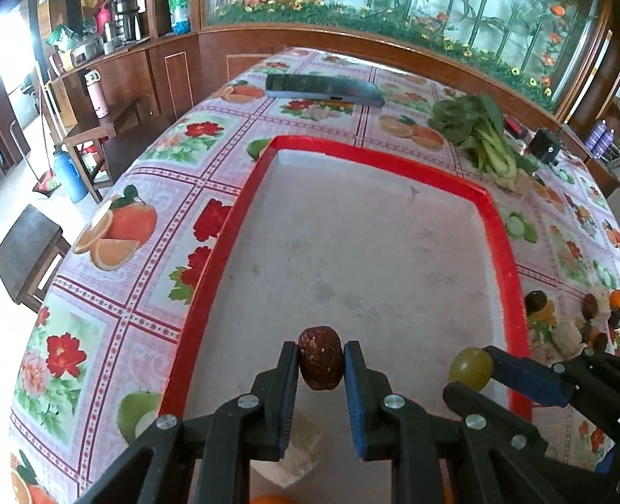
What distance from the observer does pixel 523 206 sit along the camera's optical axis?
0.827ft

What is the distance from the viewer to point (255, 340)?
0.144 m

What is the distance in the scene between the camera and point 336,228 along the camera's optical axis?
0.636 ft

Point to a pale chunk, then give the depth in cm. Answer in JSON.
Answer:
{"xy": [297, 454], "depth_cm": 8.7}

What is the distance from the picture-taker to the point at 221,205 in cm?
19.9

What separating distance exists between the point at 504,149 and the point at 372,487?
0.373 metres

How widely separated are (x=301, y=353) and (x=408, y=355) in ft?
0.245

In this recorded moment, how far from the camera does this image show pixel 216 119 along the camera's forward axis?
0.265m

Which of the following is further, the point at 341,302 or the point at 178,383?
the point at 341,302

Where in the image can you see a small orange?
[618,299]

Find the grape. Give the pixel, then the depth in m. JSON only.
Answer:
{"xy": [469, 367], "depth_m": 0.105}

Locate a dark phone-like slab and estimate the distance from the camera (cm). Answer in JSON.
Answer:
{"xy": [324, 90], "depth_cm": 32.0}

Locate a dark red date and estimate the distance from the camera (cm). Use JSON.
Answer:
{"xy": [320, 357], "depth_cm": 10.6}

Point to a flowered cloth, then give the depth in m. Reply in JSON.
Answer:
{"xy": [117, 248], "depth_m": 0.162}

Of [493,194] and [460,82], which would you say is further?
[460,82]

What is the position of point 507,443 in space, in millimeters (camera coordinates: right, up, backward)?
(55, -51, -45)

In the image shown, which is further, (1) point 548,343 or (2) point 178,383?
(1) point 548,343

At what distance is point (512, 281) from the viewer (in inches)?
6.17

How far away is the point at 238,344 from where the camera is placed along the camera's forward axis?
14.2 centimetres

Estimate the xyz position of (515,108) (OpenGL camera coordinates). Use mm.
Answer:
(935, 708, -856)

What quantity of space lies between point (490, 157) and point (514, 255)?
13.2 cm

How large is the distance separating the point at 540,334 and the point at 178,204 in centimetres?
31.9

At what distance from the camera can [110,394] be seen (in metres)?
0.112
